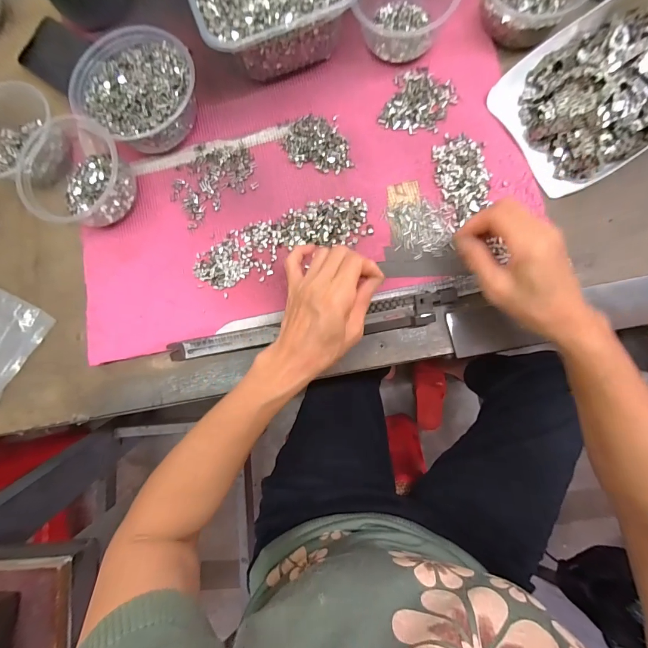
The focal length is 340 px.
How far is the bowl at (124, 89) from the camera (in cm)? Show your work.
Endpoints: (143, 25), (144, 153)
True span ≈ 14.9 cm
Span in the image = √((144 - 143)² + (153 - 25)²) = 128 px
Distance = focal length × true span / span in the image = 340 × 14.9 / 128 = 39.6 cm
